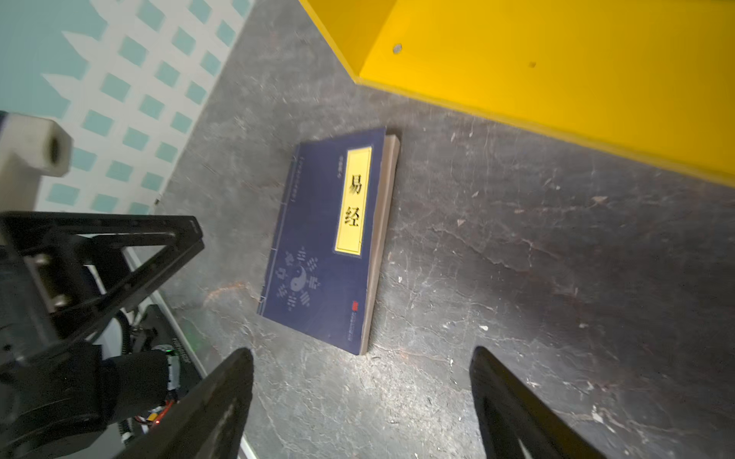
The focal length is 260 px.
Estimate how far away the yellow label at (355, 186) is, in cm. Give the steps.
True size ≈ 9.3 cm
Edges: (347, 253), (360, 148)
Size in pixels = √((360 - 347)² + (253 - 148)²) = 106 px
Depth = focal length · true size / size in pixels = 260 · 9.3 / 106 = 22.8 cm
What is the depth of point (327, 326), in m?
0.233
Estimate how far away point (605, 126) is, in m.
0.171
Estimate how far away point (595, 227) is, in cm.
17.1
